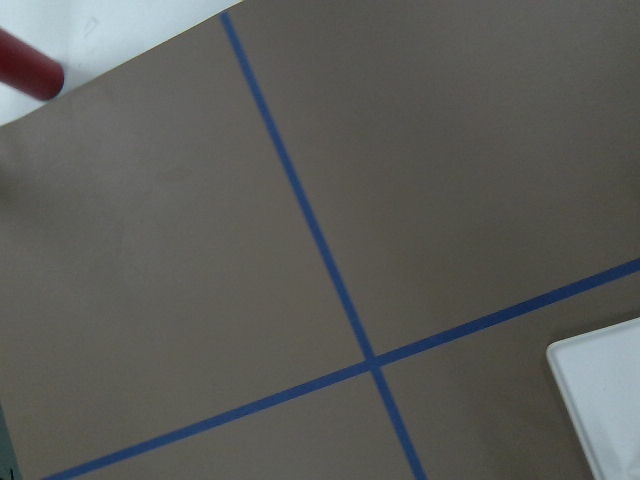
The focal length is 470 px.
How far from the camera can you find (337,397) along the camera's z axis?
0.43 m

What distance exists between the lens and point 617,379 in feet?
1.28

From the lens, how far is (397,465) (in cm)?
41.5

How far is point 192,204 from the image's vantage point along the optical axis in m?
0.46

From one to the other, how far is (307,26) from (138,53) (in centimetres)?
17.9

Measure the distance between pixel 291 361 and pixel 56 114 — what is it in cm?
35.7

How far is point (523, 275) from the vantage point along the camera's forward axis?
408mm

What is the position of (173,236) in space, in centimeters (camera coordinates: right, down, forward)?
(-14.6, -0.6, 46.1)

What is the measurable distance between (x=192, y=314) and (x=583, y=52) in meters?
0.43

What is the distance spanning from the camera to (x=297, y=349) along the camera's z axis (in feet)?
1.43

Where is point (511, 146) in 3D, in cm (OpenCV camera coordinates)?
(17.1, -8.6, 41.6)

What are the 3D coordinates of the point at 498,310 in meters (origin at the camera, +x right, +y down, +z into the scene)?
(0.157, 0.060, 0.409)

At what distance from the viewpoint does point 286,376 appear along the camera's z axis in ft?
1.43

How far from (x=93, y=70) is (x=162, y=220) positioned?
0.18m

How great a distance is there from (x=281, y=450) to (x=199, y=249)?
0.673ft

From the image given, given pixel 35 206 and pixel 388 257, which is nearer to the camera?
pixel 388 257

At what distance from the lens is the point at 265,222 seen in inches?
17.61

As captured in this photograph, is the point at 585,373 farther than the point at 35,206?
No

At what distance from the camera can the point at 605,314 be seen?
39.5 cm

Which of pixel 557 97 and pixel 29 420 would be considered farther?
pixel 29 420

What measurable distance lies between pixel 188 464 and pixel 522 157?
0.42 m
